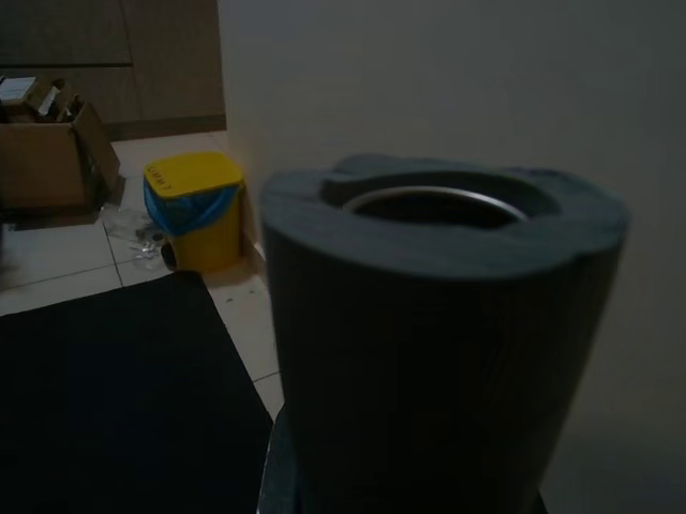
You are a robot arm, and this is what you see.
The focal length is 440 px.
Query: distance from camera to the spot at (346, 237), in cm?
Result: Close to 8.7 centimeters.
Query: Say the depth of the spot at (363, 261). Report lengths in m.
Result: Estimated at 0.075 meters.
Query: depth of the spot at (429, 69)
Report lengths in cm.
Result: About 48.7 centimeters.
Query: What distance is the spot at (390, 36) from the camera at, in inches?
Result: Its depth is about 20.8 inches.
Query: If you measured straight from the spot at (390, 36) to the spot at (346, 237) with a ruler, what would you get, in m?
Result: Roughly 0.515 meters.
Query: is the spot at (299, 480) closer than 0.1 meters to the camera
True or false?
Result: true
